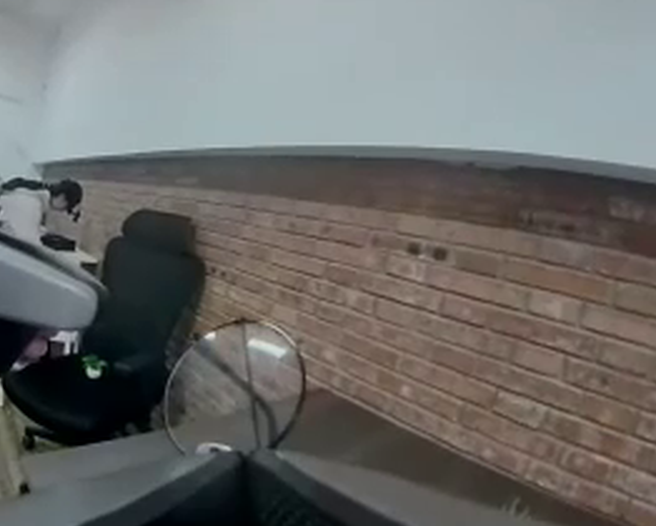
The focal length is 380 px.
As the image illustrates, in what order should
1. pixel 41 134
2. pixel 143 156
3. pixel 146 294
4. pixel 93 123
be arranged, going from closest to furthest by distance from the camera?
pixel 146 294 < pixel 143 156 < pixel 93 123 < pixel 41 134

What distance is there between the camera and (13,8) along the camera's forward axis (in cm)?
266.1

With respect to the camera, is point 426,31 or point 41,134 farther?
point 41,134

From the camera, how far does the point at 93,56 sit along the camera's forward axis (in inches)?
91.32

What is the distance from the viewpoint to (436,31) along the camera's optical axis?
841 mm

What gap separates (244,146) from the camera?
1.208m

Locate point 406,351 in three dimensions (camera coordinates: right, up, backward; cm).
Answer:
(20.7, -22.7, -97.6)

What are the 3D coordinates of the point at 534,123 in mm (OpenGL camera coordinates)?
(422, 273, -719)

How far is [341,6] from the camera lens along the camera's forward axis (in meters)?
1.007

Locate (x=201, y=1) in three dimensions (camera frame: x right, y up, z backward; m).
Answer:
(-0.528, 1.213, -1.463)

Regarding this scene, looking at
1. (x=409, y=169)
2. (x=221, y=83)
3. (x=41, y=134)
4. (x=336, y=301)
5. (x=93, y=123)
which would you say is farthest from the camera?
(x=41, y=134)

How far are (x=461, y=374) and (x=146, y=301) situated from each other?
1193mm

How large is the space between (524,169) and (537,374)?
0.456m

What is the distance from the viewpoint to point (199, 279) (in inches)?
57.76

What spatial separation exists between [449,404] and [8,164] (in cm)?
449.0

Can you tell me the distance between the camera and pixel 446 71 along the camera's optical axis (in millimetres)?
827

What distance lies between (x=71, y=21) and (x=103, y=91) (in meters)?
2.150

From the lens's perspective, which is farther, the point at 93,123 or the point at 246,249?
the point at 93,123

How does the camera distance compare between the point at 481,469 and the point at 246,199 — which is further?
the point at 246,199

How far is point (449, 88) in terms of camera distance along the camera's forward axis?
0.823 m

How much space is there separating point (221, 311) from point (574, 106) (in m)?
1.260

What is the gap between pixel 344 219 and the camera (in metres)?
1.125

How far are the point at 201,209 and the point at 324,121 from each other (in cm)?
76.8
